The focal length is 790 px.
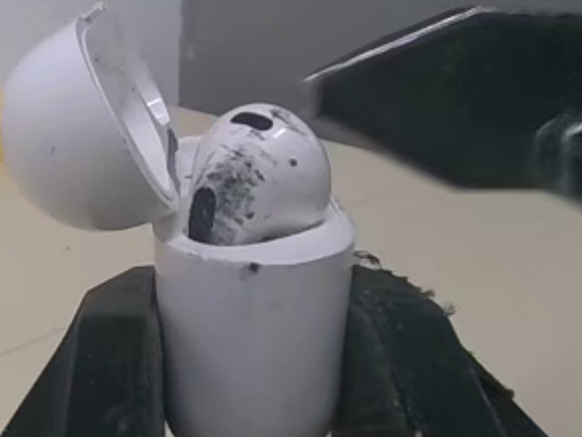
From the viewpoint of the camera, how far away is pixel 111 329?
2.93 inches

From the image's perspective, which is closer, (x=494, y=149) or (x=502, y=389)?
(x=502, y=389)

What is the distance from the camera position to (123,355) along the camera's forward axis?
71mm

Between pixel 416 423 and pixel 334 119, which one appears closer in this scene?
pixel 416 423

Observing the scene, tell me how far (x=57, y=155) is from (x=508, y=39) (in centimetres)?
6.8

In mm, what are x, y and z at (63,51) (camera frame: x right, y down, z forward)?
(-21, -15, 70)

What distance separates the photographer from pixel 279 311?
0.241 feet

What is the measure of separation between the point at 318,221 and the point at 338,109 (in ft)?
0.112

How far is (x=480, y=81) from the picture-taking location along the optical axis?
0.367 feet

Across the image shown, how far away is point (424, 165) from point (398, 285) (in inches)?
1.38

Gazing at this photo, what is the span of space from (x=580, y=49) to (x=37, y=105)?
0.077m

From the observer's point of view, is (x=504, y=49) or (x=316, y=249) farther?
(x=504, y=49)

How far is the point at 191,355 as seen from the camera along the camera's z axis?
76 millimetres

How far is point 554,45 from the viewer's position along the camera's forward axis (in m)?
0.112

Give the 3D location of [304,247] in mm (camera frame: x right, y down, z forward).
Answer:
(1, 3, 74)

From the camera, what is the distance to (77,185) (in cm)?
7.0

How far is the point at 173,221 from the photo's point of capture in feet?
0.247

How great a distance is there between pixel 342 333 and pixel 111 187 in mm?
27

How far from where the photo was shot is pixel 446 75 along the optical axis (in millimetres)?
111

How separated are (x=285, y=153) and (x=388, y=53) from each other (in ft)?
0.129

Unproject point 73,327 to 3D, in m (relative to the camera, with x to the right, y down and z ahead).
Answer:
(-0.021, 0.011, 0.076)
